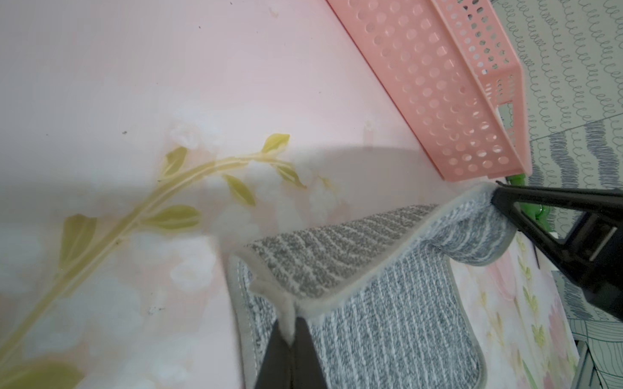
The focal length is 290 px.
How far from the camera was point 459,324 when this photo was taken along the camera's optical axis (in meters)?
0.315

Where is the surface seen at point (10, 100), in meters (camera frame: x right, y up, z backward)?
(-0.132, 0.038, -0.114)

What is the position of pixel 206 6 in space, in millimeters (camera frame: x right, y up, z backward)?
(-75, 126, -191)

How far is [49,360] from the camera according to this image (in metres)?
0.110

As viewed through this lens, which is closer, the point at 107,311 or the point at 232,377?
the point at 107,311

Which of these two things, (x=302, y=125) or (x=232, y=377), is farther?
(x=302, y=125)

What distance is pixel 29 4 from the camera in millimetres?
124

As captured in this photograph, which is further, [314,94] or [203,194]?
[314,94]

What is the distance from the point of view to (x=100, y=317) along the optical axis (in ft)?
0.405

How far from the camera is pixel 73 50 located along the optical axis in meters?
0.133

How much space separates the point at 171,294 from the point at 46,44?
13.0 cm

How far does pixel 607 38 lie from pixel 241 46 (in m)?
0.732

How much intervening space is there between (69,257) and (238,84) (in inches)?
5.36

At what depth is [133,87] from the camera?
0.149 metres

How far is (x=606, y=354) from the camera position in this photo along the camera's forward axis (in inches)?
24.46

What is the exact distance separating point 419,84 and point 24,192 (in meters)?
0.322

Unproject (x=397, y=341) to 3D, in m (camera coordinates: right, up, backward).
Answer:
(0.068, -0.110, -0.246)

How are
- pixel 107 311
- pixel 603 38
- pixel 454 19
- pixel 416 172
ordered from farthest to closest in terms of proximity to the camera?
pixel 603 38 → pixel 454 19 → pixel 416 172 → pixel 107 311

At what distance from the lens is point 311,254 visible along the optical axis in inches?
5.89

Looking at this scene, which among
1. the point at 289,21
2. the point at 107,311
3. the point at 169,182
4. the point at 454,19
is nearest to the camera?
the point at 107,311

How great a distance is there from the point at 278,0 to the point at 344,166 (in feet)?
0.491

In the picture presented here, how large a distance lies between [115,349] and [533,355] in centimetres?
52.3

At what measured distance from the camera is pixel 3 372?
102 millimetres
